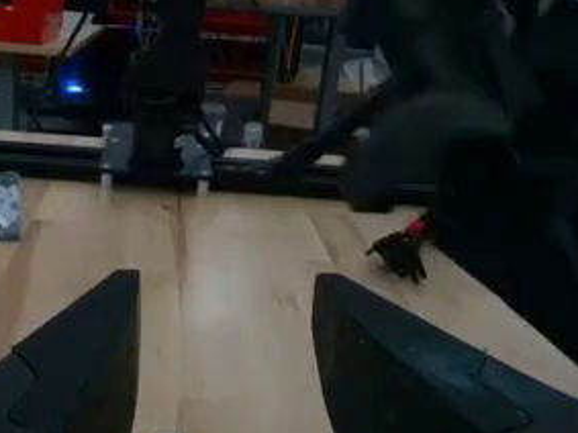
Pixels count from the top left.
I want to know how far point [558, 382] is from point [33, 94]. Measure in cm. about 258.0 centimetres
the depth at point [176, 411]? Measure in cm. about 39.3 centimetres
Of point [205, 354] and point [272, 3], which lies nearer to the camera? point [205, 354]
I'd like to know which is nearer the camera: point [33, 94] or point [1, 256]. point [1, 256]
